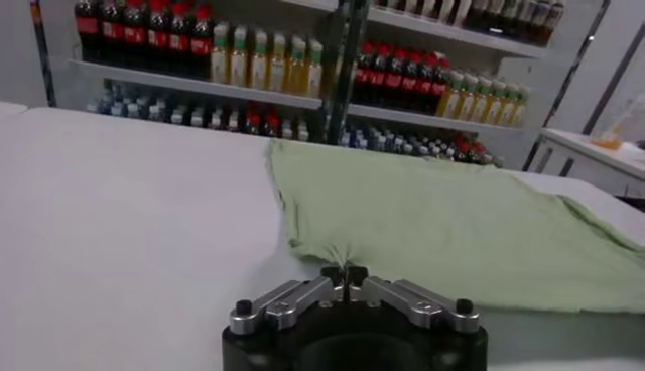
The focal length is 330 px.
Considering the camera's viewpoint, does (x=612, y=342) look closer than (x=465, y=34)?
Yes

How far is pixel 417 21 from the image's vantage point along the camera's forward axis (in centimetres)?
126.0

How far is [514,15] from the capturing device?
135.8 centimetres

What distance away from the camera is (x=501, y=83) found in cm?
146.3

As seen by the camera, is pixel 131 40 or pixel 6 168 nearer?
pixel 6 168

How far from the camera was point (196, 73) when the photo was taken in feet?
4.029

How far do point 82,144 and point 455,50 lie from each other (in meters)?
1.687

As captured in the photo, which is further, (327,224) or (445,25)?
(445,25)

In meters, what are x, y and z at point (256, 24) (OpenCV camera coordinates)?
(-0.287, -0.720, 1.436)

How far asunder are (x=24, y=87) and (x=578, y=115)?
3.253 meters

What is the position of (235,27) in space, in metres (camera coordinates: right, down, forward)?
(-0.337, -0.627, 1.274)

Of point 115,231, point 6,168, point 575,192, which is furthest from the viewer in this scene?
point 575,192

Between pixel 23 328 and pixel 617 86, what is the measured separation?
312.4cm

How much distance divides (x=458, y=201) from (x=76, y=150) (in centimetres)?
58.4

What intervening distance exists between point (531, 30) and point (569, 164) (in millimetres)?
1598

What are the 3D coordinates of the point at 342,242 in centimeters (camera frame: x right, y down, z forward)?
(2.3, 6.0, 39.0)

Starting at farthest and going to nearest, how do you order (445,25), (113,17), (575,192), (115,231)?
(445,25)
(113,17)
(575,192)
(115,231)

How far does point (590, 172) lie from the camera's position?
256.9 centimetres

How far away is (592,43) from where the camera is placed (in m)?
2.147

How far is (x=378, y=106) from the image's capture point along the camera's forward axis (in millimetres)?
1388

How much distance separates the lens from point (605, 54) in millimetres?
2178

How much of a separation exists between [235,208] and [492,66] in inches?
71.05

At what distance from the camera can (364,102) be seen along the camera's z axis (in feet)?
4.544
